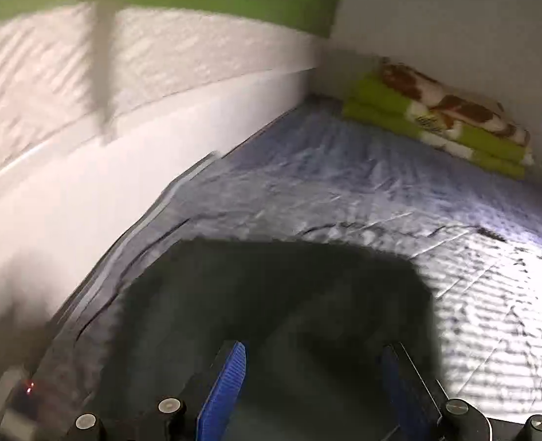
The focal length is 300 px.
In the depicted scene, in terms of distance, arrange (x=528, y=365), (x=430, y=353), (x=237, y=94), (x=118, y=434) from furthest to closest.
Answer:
(x=237, y=94) → (x=528, y=365) → (x=430, y=353) → (x=118, y=434)

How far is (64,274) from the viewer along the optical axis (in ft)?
1.11

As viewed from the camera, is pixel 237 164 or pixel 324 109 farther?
pixel 324 109

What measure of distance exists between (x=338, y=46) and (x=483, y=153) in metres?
0.96

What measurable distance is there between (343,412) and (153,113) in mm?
403

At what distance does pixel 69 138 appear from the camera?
0.26m

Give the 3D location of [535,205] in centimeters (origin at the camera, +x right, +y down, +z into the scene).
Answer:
(110.7, -10.9, 91.3)

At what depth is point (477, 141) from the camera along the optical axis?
3.543 ft

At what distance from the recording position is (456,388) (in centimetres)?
30.9

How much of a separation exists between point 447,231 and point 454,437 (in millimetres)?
706

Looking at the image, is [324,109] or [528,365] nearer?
[528,365]

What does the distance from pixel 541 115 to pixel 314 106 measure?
135.8cm

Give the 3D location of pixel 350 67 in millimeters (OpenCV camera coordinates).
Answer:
(414, -877, 1507)

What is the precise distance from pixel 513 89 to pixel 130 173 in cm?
186.6

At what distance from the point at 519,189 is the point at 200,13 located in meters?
1.41

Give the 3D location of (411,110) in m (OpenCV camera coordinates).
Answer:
(0.584, -0.499, 1.147)

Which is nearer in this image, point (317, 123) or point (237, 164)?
point (237, 164)

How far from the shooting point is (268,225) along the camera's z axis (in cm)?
58.8

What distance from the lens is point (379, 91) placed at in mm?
1201

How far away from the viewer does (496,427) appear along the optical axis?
49mm

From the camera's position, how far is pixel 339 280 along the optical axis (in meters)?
0.28

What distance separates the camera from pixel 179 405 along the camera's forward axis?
67mm

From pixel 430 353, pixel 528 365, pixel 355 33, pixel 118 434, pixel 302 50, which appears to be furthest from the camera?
pixel 355 33
